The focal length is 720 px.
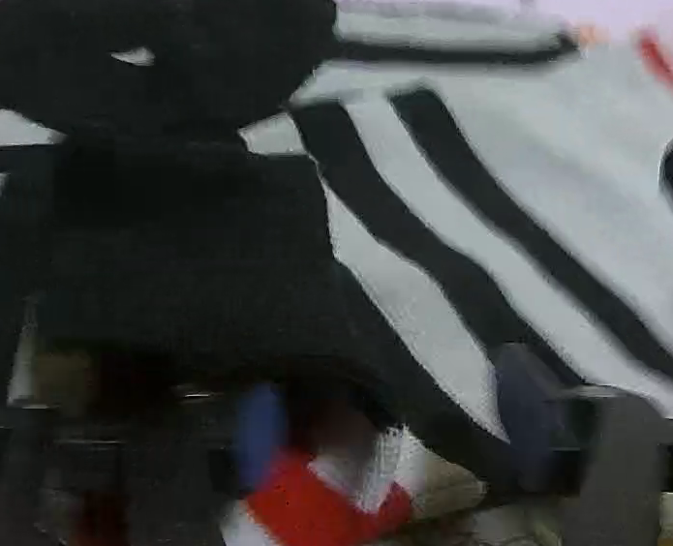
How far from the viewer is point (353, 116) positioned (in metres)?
0.25

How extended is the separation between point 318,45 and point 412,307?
0.13 m

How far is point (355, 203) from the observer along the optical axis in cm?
21.8

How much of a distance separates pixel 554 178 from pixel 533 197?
0.052 feet

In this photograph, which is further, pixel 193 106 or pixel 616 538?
pixel 193 106

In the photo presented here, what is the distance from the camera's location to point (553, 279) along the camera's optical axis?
21.1 centimetres

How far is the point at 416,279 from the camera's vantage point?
0.20 meters

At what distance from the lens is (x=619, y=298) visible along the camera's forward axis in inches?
8.24

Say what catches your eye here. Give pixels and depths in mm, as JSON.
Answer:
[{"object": "sweater", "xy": [589, 173], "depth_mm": 246}]

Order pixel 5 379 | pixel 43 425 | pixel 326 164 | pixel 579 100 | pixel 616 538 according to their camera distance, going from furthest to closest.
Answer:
pixel 579 100 > pixel 326 164 > pixel 5 379 > pixel 43 425 > pixel 616 538

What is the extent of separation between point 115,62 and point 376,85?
0.314ft

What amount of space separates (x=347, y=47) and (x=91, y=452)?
220 mm

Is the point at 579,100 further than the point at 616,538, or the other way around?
the point at 579,100

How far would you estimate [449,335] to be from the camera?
0.620 ft

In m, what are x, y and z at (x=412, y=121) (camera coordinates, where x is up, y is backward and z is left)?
(0.053, -0.248, -0.026)

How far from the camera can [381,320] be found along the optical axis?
0.606ft

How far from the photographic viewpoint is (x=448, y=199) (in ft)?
0.74

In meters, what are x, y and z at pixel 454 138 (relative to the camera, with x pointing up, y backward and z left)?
(0.046, -0.247, -0.041)
